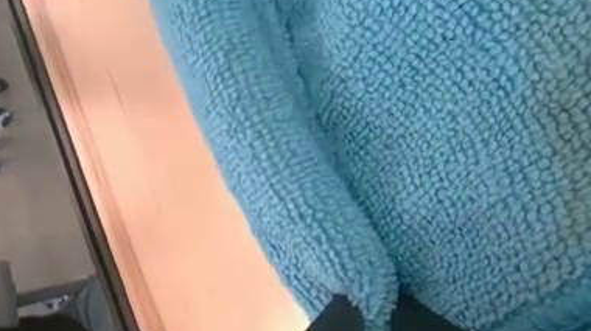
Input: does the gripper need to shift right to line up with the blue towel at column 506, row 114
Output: yes
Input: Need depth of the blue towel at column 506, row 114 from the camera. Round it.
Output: approx. 9 centimeters
